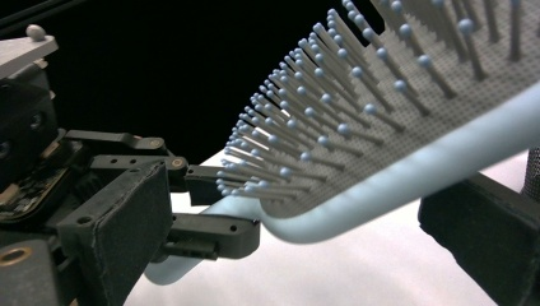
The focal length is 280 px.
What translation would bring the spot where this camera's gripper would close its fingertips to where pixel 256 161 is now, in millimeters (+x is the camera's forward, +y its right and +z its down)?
(1, -14, -3)

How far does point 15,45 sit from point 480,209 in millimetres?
173

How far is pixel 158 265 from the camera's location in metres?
0.13

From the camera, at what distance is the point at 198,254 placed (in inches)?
4.83

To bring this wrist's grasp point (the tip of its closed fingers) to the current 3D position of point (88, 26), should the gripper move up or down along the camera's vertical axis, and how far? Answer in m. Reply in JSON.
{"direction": "up", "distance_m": 0.442}

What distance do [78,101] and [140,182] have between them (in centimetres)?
117.4

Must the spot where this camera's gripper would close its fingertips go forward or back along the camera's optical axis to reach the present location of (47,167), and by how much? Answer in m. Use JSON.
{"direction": "forward", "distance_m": 0.022}

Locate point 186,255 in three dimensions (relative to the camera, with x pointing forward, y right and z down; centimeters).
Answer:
(12.2, -3.7, 4.6)

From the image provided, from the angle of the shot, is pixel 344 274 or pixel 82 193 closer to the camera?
pixel 82 193

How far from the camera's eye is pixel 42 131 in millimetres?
130

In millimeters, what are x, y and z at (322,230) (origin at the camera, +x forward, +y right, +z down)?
(85, 16, 24)

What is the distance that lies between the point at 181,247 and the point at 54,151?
0.280 feet

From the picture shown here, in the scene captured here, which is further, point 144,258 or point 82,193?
point 82,193

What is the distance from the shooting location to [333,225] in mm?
83

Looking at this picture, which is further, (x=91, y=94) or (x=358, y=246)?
(x=91, y=94)

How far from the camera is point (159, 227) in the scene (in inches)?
3.32

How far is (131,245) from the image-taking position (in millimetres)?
70

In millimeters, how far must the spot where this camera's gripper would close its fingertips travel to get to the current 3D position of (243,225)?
33

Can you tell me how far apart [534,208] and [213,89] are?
4.246 ft

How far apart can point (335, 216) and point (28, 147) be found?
0.14 m

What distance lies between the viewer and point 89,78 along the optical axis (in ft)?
3.31

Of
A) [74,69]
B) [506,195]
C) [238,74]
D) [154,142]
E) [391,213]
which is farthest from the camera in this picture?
[238,74]

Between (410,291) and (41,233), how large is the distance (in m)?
0.21

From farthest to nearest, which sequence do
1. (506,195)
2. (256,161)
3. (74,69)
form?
(74,69), (256,161), (506,195)

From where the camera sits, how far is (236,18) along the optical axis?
1.22 metres

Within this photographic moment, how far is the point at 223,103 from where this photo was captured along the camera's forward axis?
1.33 meters

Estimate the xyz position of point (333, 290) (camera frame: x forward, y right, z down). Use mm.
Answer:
(209, 48, 104)
